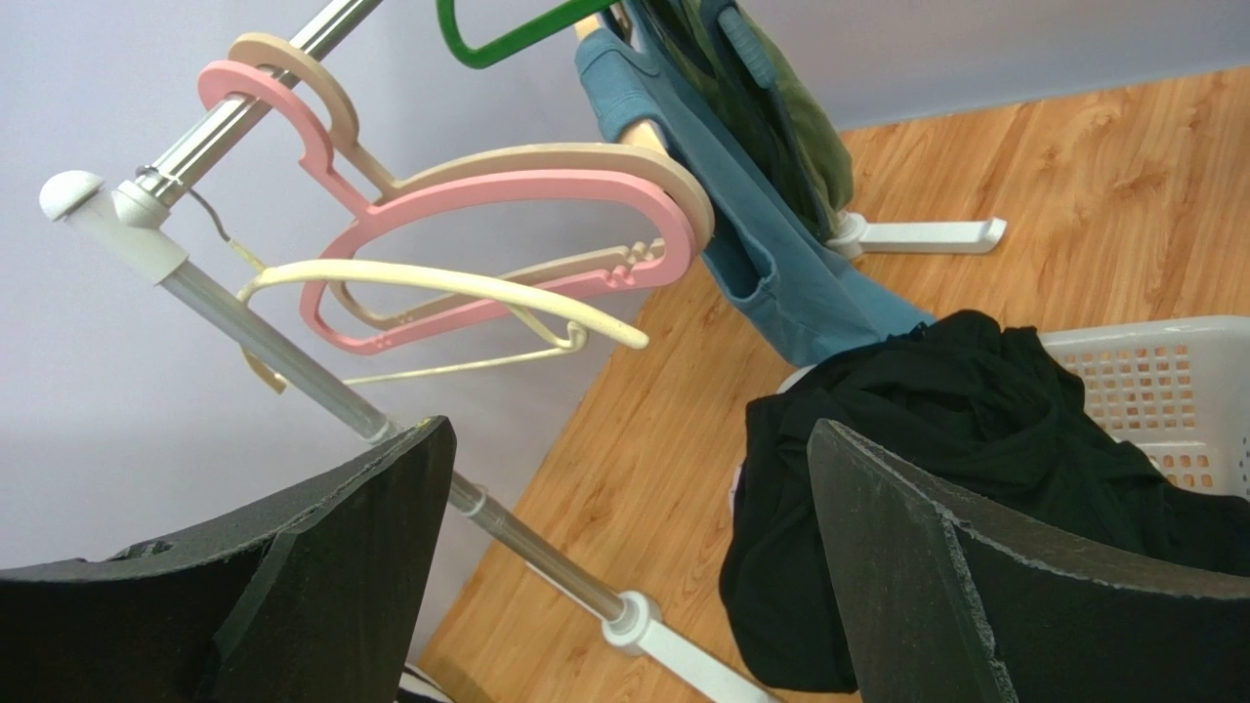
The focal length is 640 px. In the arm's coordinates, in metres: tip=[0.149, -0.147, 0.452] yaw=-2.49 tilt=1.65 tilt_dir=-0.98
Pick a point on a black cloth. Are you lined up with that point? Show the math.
Black cloth: at (957, 393)
Going straight down, the gripper lands: below the picture
Error right in the picture ~ 0.063 m
Error up in the picture ~ 0.203 m
Picture right, in the arm's axes = (cos(yaw), sin(yaw)) = (cos(-2.49), sin(-2.49)) = (-0.795, -0.606)
Picture up, in the arm's axes = (-sin(yaw), cos(yaw)) = (0.606, -0.795)
Move = error right * picture right + error up * picture up = 0.063 * (-0.795, -0.606) + 0.203 * (0.606, -0.795) = (0.073, -0.200) m
Goal = tip + move = (0.149, -0.147) + (0.073, -0.200) = (0.222, -0.347) m
Distance to move = sqrt(0.073**2 + (-0.200)**2) = 0.213 m
Lined up (within 0.02 m)? 0.213 >= 0.02, so no
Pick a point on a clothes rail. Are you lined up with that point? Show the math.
Clothes rail: at (119, 216)
Going straight down, the gripper lands: below the picture
Error right in the picture ~ -0.259 m
Error up in the picture ~ 0.196 m
Picture right, in the arm's axes = (cos(yaw), sin(yaw)) = (cos(-2.49), sin(-2.49)) = (-0.795, -0.606)
Picture up, in the arm's axes = (-sin(yaw), cos(yaw)) = (0.606, -0.795)
Move = error right * picture right + error up * picture up = -0.259 * (-0.795, -0.606) + 0.196 * (0.606, -0.795) = (0.325, 0.001) m
Goal = tip + move = (0.149, -0.147) + (0.325, 0.001) = (0.474, -0.146) m
Distance to move = sqrt(0.325**2 + 0.001**2) = 0.325 m
Lined up (within 0.02 m)? 0.325 >= 0.02, so no
